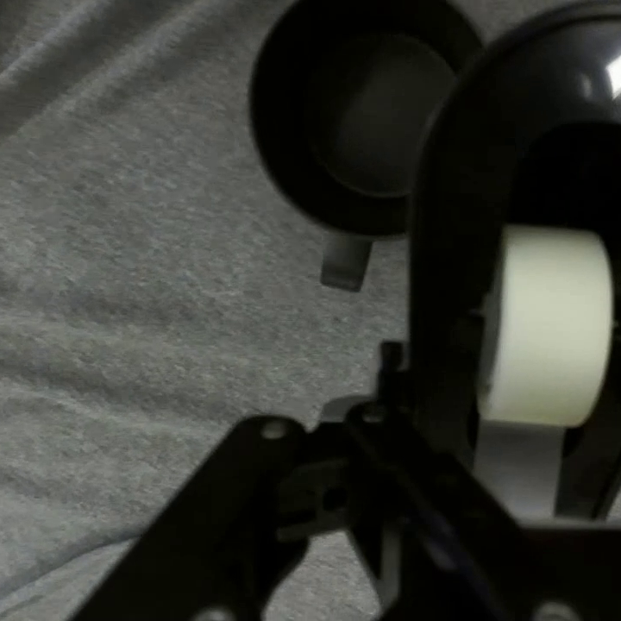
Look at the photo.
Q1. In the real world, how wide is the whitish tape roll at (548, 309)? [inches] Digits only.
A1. 1.1

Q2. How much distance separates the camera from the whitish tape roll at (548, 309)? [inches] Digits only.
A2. 5.3

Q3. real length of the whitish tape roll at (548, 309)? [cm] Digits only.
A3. 4.5

